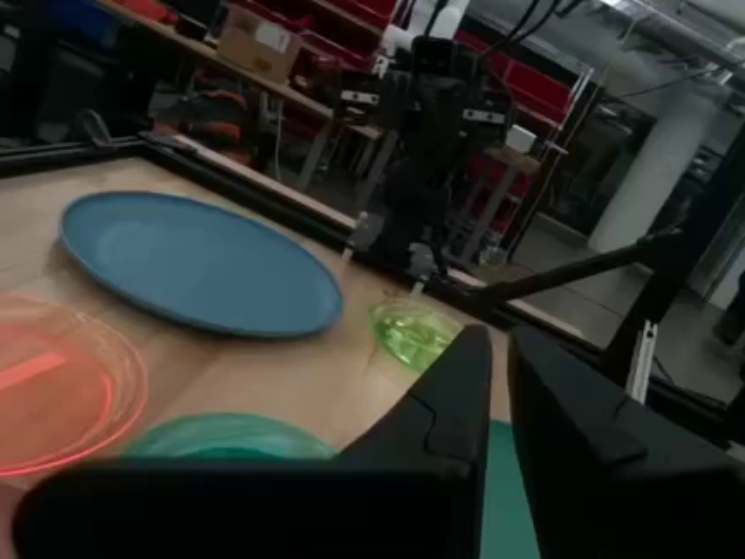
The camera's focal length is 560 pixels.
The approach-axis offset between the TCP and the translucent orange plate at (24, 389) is seven inches.
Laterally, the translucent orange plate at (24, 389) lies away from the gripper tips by ten inches to the left.
